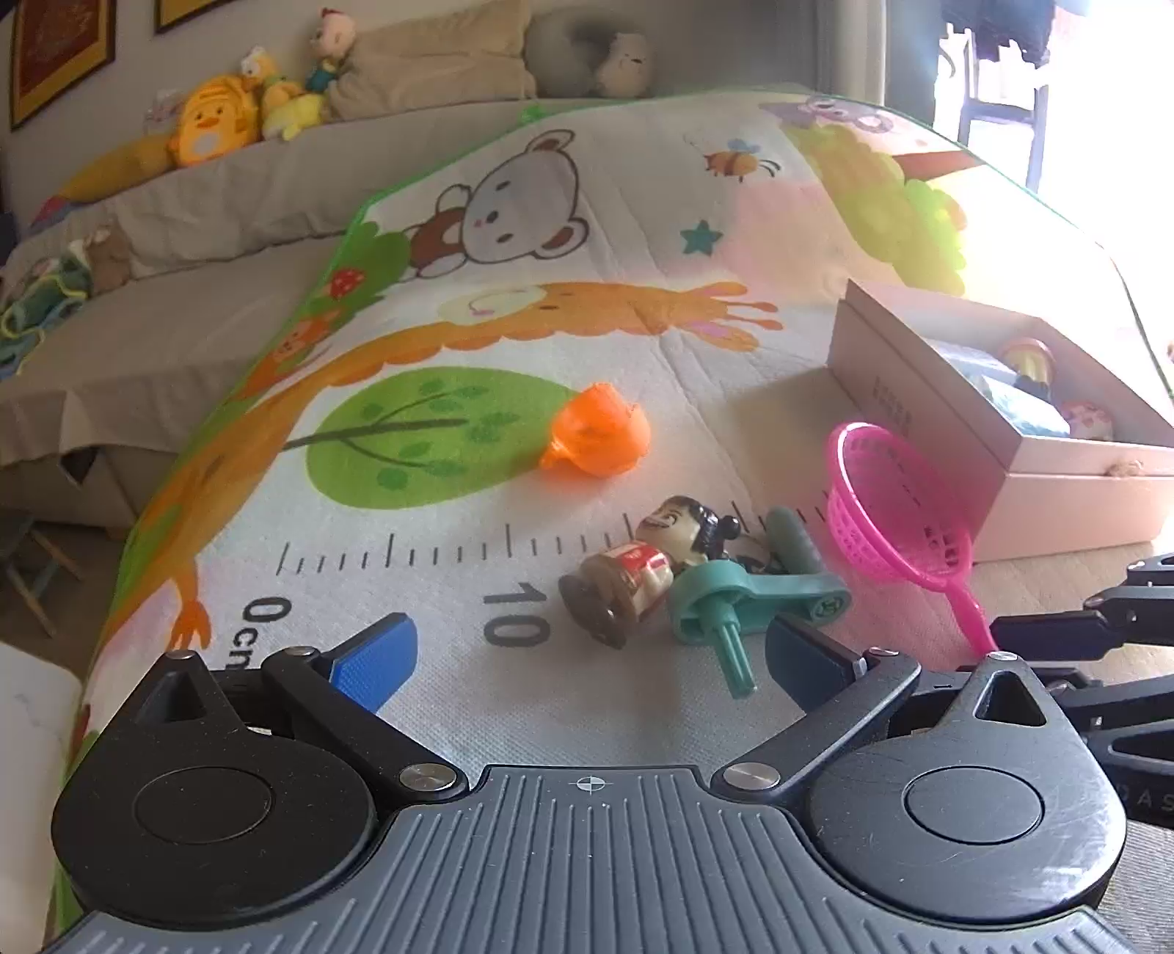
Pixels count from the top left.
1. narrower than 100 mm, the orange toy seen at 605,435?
yes
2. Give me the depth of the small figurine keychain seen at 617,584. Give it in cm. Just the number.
17.8
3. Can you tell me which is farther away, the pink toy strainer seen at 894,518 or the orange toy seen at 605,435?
orange toy
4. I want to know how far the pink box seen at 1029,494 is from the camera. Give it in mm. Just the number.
182
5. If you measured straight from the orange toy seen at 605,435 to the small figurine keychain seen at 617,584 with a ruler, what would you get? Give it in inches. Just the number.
3.3
